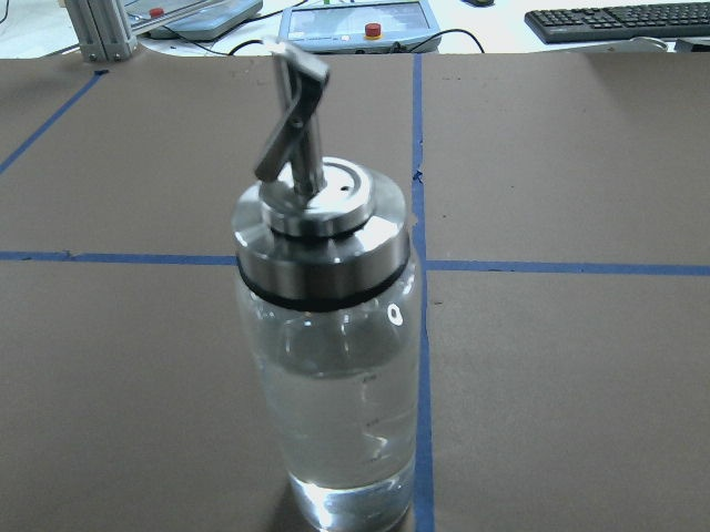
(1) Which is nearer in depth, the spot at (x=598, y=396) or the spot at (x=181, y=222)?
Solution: The spot at (x=598, y=396).
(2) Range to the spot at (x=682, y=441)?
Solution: Approx. 10.5 in.
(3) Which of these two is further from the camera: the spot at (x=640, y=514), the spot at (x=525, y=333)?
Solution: The spot at (x=525, y=333).
